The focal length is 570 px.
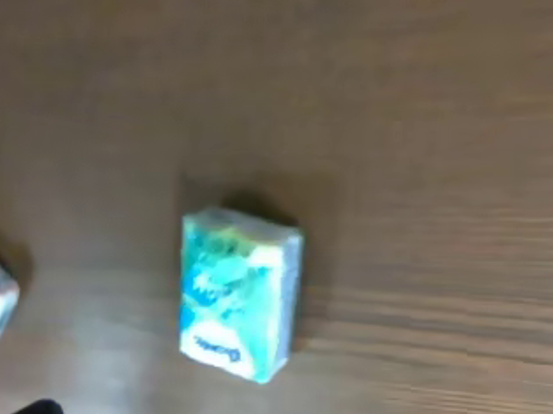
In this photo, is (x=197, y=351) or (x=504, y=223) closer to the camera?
(x=504, y=223)

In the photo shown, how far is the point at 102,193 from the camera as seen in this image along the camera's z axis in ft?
1.065

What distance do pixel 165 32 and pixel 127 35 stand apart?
0.023m

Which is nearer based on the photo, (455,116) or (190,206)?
(455,116)

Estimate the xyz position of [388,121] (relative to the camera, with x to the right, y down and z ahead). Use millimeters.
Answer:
(48, -36, 238)

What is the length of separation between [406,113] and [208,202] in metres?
0.112

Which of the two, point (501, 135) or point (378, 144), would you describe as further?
point (378, 144)

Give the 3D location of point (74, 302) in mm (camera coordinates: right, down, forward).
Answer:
(-120, 58, 360)

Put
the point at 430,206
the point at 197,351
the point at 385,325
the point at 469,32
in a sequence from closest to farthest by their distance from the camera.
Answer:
1. the point at 469,32
2. the point at 430,206
3. the point at 385,325
4. the point at 197,351

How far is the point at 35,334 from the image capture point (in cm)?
38.5

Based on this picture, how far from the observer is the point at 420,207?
24.1cm

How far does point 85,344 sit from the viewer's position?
36.6 cm

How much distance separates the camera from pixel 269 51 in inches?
10.08

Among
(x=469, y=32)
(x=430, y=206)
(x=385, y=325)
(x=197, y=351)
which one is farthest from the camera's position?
(x=197, y=351)

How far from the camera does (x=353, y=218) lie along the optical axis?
258 mm

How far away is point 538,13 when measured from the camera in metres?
0.201

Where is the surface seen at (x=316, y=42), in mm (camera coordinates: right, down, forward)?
(18, -70, 244)

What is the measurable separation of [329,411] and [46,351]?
7.77 inches

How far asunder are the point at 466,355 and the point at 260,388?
0.382 ft

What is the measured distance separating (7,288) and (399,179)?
258 mm

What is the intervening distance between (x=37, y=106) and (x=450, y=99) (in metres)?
0.225

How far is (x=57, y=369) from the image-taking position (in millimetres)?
385

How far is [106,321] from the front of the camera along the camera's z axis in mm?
351
